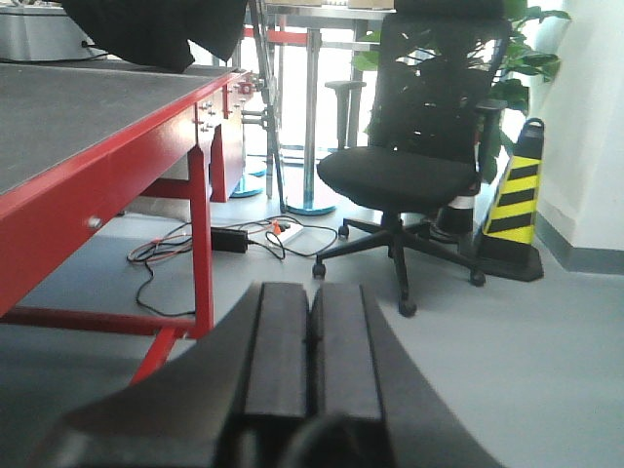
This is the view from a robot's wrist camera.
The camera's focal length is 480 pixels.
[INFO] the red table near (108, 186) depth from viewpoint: 68.3 cm
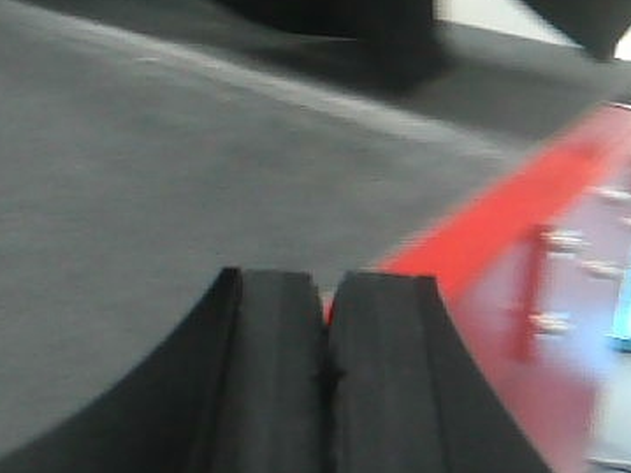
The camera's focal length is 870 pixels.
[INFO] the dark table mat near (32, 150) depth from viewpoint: 56.2 cm
